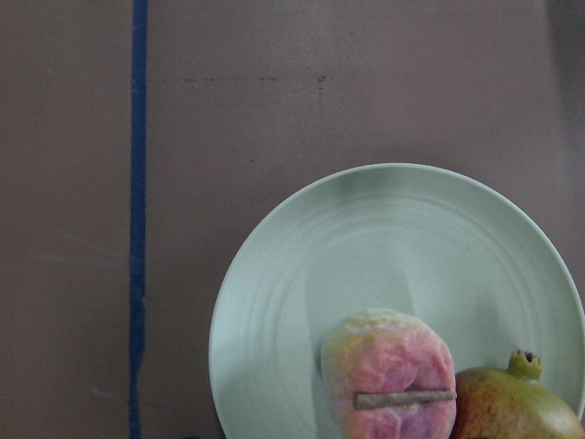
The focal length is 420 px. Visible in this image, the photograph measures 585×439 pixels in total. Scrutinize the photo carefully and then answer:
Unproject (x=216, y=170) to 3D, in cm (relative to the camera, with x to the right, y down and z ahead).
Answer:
(-5.3, -3.3, 29.1)

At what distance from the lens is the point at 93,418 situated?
273 mm

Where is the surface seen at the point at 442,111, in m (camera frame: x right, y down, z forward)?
(0.106, -0.076, 0.300)

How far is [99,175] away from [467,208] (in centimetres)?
24.9

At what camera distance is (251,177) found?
0.29 meters

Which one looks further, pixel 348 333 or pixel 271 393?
pixel 271 393

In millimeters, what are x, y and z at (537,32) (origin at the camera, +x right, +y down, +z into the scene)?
(178, -136, 309)

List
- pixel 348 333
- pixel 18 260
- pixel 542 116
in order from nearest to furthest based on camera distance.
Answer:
pixel 348 333 < pixel 18 260 < pixel 542 116

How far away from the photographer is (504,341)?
282 millimetres

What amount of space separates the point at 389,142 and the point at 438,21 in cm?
9.8

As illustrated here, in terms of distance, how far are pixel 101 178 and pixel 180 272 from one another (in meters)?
0.08

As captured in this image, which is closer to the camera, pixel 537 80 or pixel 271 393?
pixel 271 393

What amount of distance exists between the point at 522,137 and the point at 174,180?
9.70 inches

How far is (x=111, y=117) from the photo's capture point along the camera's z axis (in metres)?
0.29

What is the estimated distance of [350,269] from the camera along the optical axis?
284mm

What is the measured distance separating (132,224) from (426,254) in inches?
7.86

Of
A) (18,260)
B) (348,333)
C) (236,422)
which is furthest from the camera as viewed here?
(18,260)

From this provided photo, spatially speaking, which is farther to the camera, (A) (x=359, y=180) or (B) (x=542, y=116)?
(B) (x=542, y=116)

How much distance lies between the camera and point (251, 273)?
265mm

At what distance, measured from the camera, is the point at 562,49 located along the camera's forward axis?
30.8 centimetres

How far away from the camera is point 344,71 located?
0.986ft

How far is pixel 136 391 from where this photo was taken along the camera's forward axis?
0.28m

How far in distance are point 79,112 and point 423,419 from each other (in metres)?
0.29
